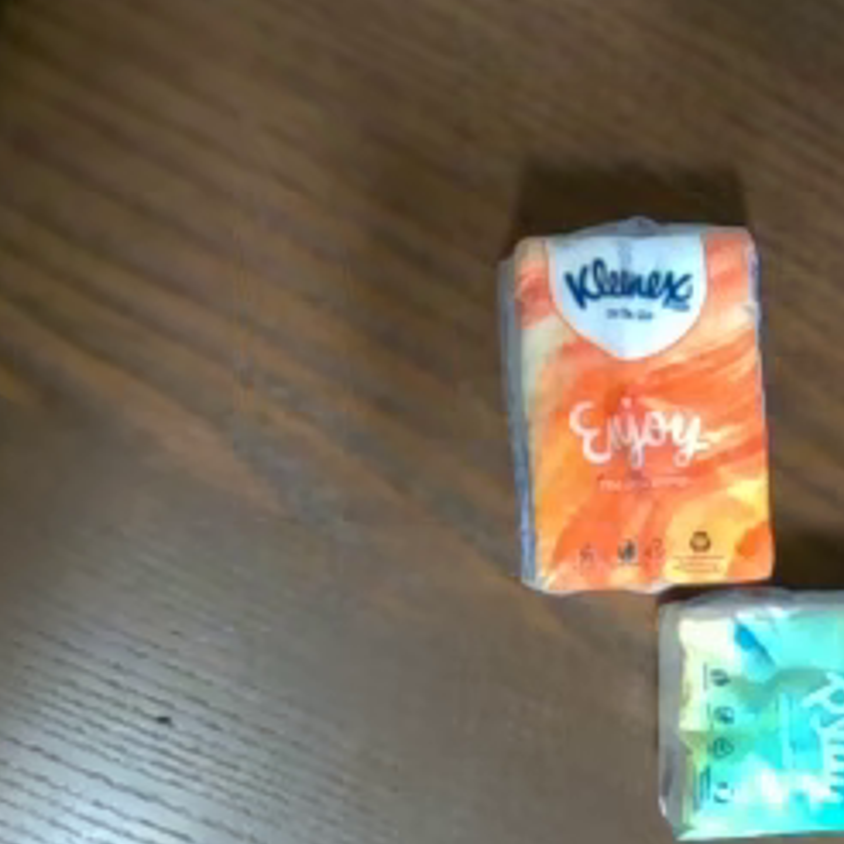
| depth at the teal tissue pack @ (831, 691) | 238 millimetres. |
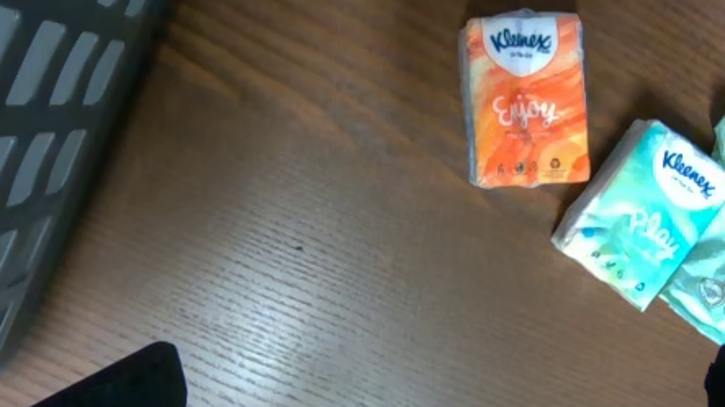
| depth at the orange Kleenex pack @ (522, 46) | 230 millimetres. |
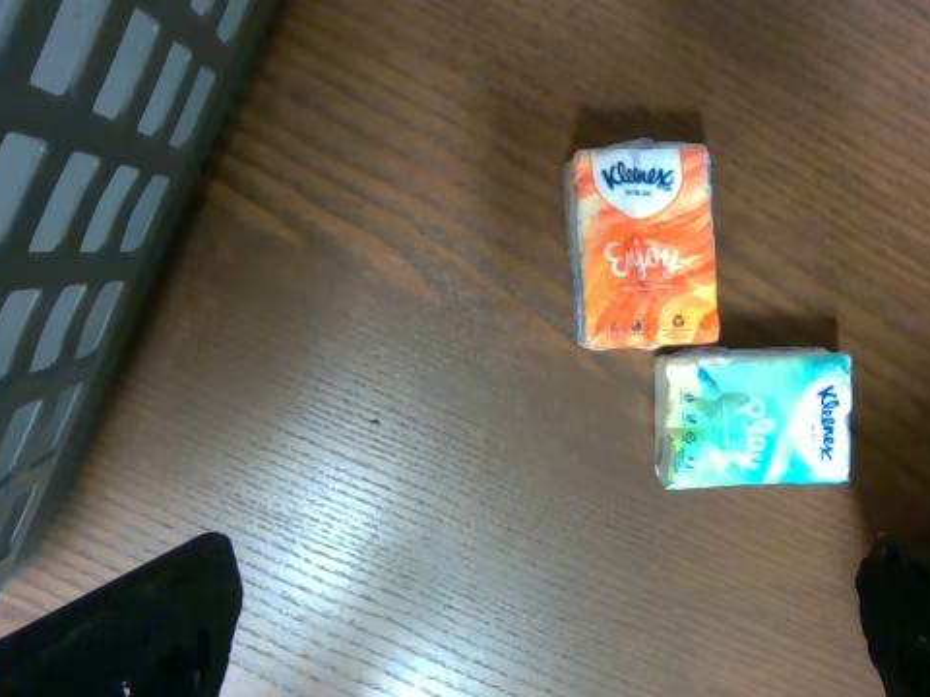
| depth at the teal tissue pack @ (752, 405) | 238 millimetres. |
